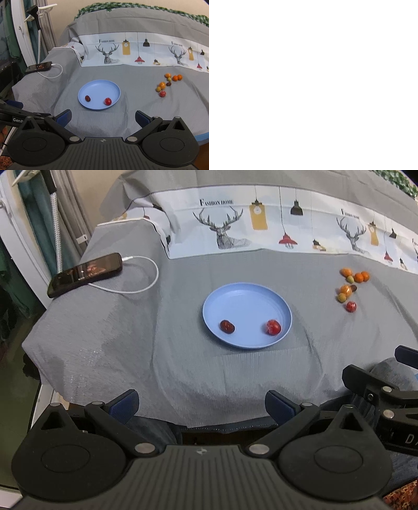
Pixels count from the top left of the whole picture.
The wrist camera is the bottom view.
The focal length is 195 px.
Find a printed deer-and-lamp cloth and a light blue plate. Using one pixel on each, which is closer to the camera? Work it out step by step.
Printed deer-and-lamp cloth: at (261, 222), depth ≈ 62.1 cm
Light blue plate: at (247, 295), depth ≈ 46.6 cm
Compare the depths: 46.6 < 62.1
Closer to the camera: light blue plate
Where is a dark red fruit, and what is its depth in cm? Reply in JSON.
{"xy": [227, 326], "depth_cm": 40.2}
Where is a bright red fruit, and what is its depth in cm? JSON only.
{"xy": [273, 327], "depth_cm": 38.5}
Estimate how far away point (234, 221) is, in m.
0.627
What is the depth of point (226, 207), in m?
0.601
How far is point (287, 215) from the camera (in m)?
0.595
